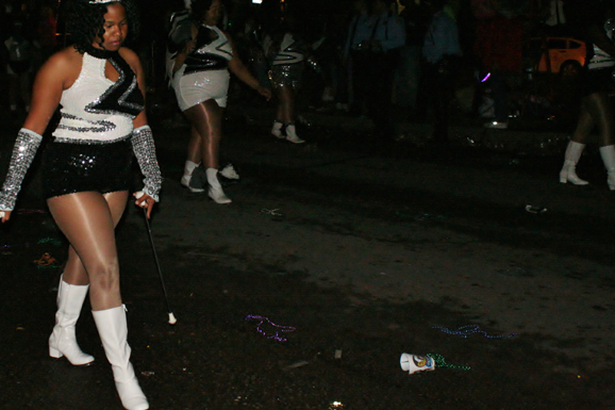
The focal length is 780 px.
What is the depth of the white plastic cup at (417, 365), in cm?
394.9
